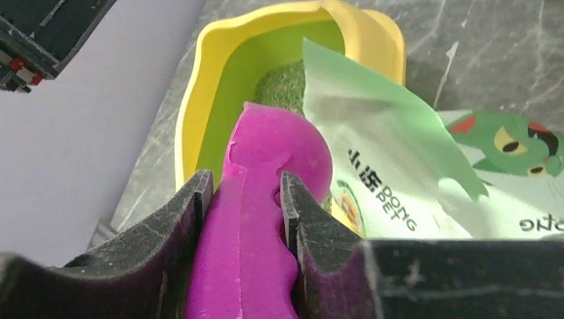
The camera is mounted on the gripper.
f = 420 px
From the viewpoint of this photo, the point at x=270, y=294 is 8 centimeters away.
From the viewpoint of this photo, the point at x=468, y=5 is 50 centimeters away.
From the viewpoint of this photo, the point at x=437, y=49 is 51 centimeters away.
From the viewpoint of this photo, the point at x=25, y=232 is 70 centimeters away.
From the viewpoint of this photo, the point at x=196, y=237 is 11 centimeters away.
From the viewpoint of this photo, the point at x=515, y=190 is 33 centimeters away.
